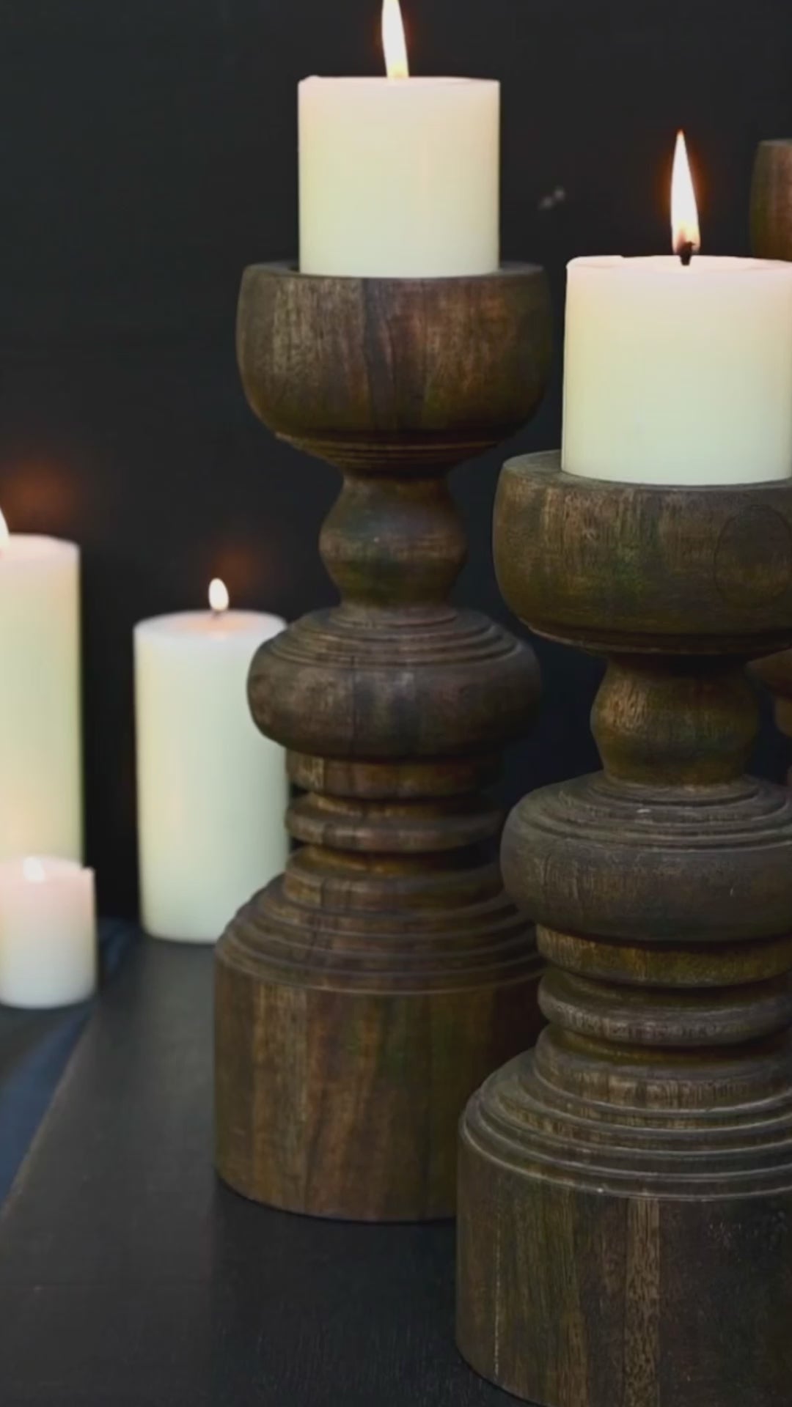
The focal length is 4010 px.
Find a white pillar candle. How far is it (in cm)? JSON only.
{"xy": [204, 772], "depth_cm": 184.2}
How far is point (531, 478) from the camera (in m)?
1.314
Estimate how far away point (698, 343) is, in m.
1.286
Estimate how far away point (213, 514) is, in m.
1.891
